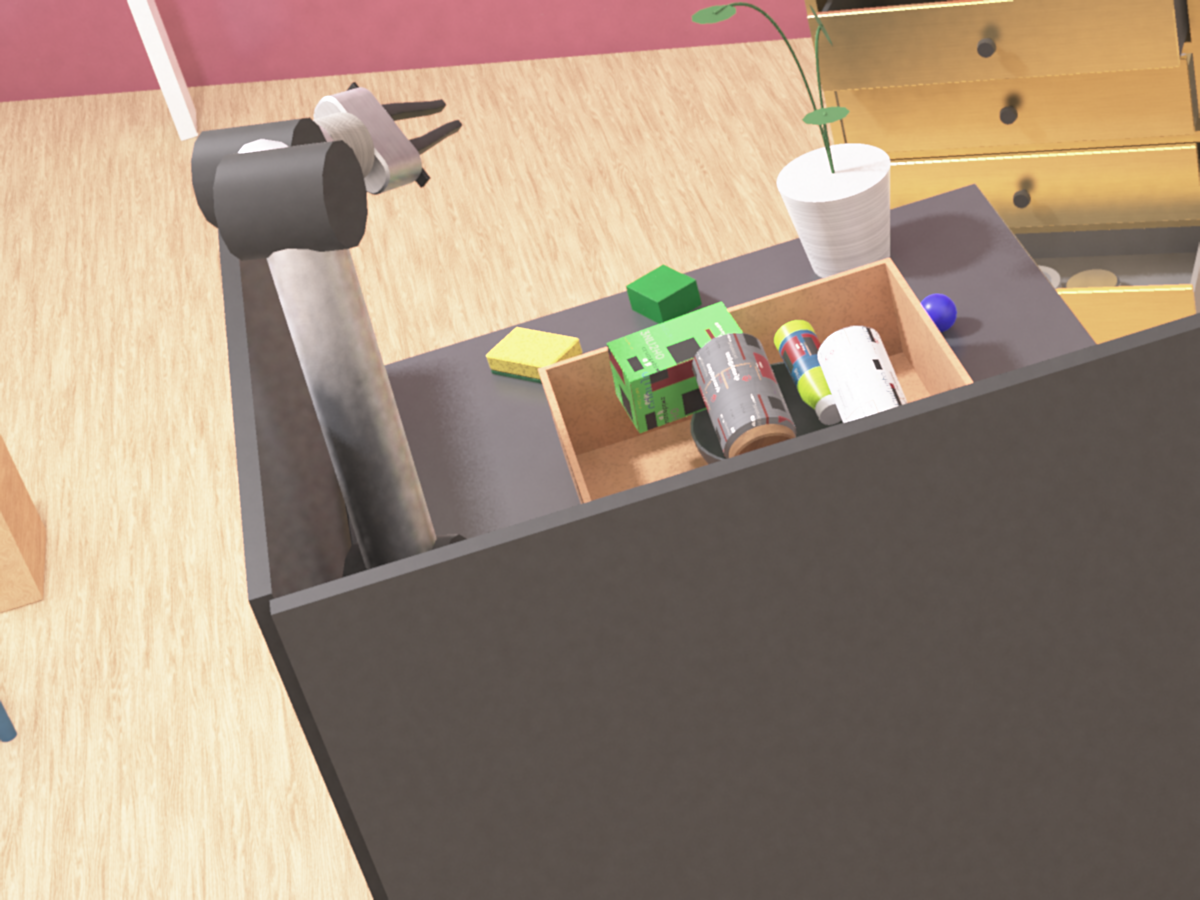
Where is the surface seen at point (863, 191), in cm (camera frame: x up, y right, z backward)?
(29.6, 30.1, -259.9)

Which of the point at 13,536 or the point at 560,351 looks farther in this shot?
the point at 13,536

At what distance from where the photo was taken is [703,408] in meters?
2.39

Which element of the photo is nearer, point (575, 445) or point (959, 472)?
point (959, 472)

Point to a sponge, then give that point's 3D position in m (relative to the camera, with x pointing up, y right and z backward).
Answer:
(530, 353), at (0.113, -0.081, -2.664)

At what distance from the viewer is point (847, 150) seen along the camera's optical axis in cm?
268.7

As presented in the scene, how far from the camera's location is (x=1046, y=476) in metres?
1.86

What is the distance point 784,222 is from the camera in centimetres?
428.5

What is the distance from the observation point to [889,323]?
249.8 centimetres

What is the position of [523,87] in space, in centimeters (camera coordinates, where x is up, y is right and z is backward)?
(80.9, -17.1, -507.2)

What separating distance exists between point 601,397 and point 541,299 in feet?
5.94

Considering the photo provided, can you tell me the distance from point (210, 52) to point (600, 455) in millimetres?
3254

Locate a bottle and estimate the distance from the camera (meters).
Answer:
(807, 368), 2.354 meters

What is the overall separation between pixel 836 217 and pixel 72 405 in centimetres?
218.5

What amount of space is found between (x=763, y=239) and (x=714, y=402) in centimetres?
202.6

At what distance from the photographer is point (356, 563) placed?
2.19m

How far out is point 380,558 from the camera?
2.16m

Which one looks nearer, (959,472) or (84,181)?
(959,472)

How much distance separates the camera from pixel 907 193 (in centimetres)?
349.7
